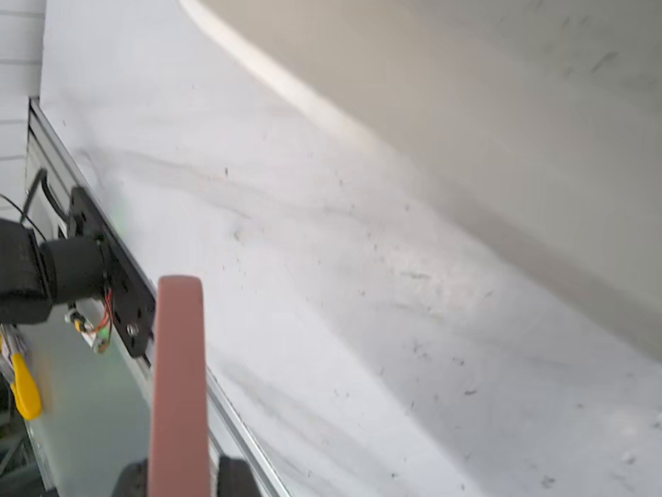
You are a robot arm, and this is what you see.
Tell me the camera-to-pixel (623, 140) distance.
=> Approximately 18.3 centimeters.
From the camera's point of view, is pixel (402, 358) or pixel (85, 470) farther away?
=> Pixel (85, 470).
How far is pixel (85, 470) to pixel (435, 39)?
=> Approximately 63.4 centimeters.
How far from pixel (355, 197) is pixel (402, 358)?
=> Approximately 7.4 centimeters.
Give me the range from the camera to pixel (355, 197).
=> Approximately 24.9 centimeters.
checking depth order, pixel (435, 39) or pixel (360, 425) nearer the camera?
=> Pixel (435, 39).
